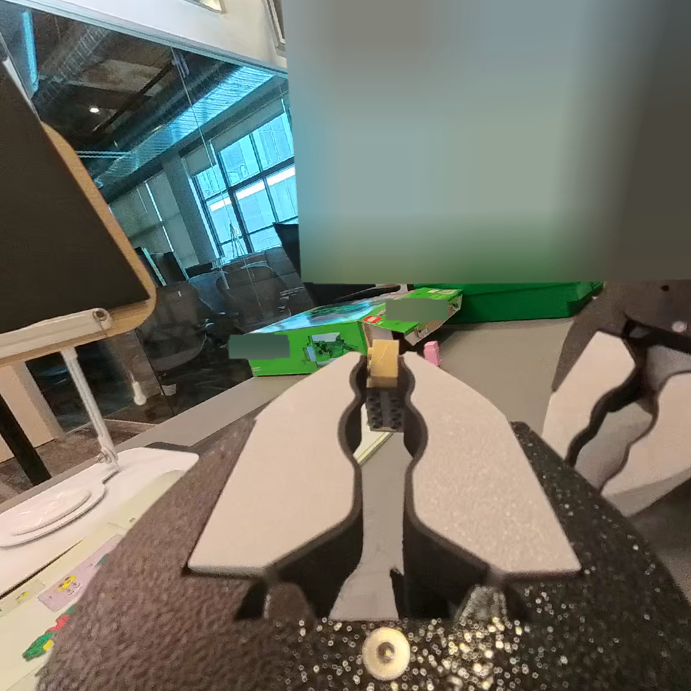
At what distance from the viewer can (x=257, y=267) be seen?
4.13 meters

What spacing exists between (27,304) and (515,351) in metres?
0.51

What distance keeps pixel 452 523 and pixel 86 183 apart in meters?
0.52

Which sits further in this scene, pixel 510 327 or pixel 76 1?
pixel 76 1

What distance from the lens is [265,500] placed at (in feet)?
0.24

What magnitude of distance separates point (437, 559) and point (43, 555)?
1.238 feet

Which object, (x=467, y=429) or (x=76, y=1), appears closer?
(x=467, y=429)

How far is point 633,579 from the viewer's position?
54mm

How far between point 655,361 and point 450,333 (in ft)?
1.49

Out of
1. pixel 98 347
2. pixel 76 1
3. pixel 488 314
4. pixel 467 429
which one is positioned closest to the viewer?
pixel 467 429

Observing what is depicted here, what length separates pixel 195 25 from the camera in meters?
3.04

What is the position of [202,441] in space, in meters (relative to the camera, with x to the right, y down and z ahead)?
(-0.166, 0.119, 0.474)

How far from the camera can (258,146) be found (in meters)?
5.29

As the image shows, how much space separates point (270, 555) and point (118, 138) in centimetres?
634.1

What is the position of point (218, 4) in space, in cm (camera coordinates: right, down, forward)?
(-87.2, -242.2, 319.0)

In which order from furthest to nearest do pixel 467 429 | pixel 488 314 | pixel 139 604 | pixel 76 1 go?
pixel 76 1 → pixel 488 314 → pixel 467 429 → pixel 139 604

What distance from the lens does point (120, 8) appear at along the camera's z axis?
105.23 inches

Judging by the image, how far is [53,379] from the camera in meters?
3.77

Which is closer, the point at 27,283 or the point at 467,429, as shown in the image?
the point at 467,429

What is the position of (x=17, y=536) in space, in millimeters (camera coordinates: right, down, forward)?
(-277, 167, 347)

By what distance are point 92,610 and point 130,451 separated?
0.50 m

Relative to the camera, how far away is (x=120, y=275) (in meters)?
0.44

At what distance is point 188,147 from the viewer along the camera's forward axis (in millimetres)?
5434
